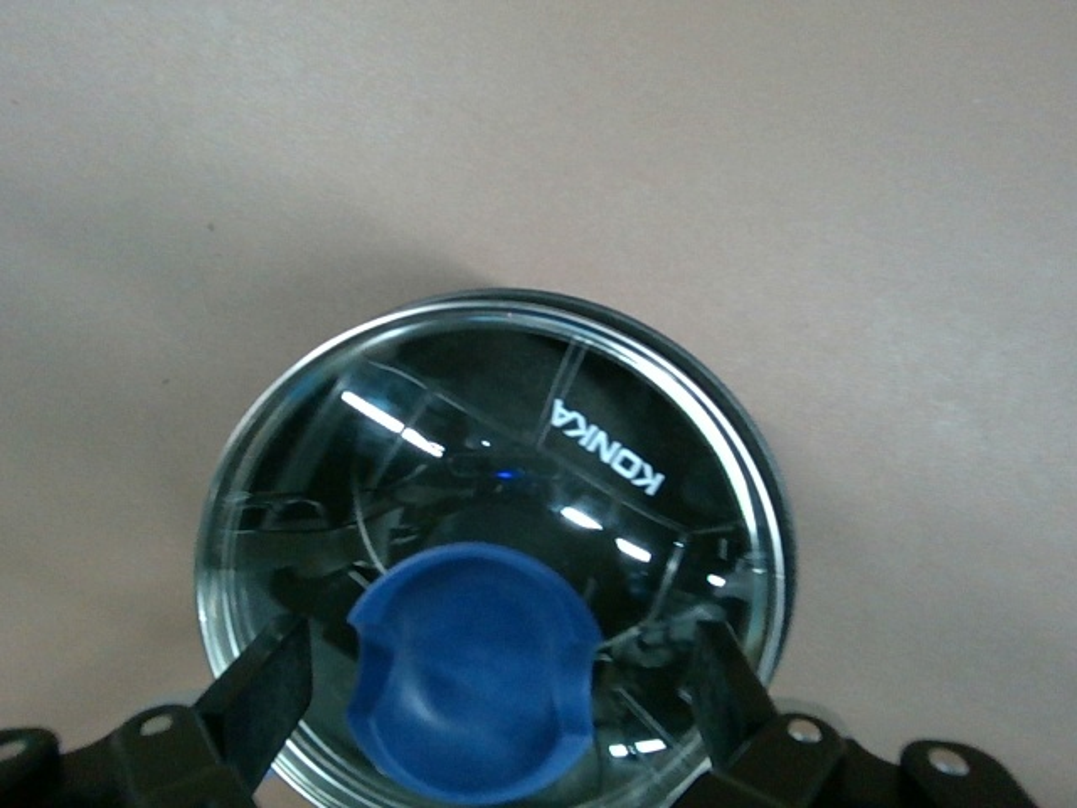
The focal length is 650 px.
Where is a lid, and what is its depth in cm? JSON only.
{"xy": [532, 425], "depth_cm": 20.5}
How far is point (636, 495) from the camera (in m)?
0.20
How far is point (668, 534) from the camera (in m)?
0.20
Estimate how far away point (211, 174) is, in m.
0.26
